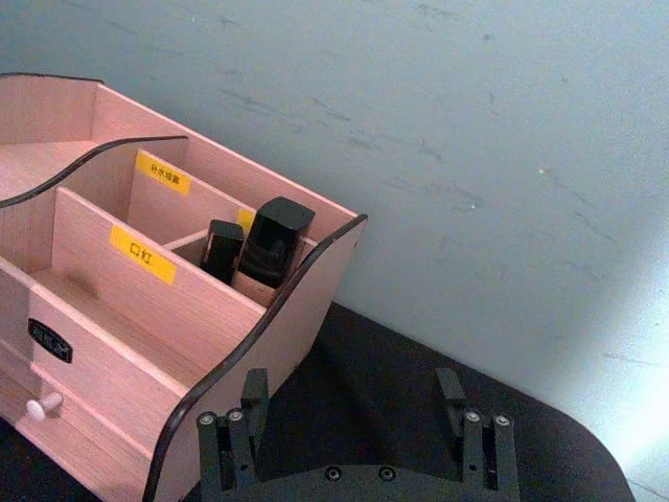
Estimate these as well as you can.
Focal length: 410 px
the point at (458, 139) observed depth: 14.2 inches
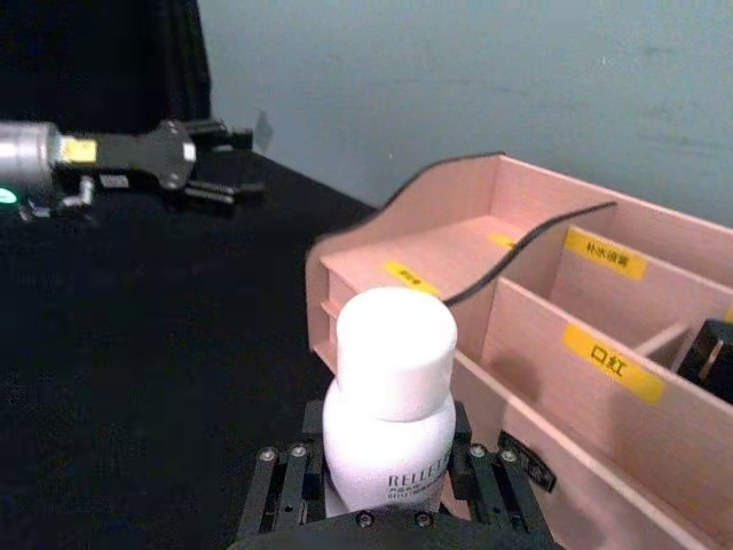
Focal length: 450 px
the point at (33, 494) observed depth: 9.8 inches
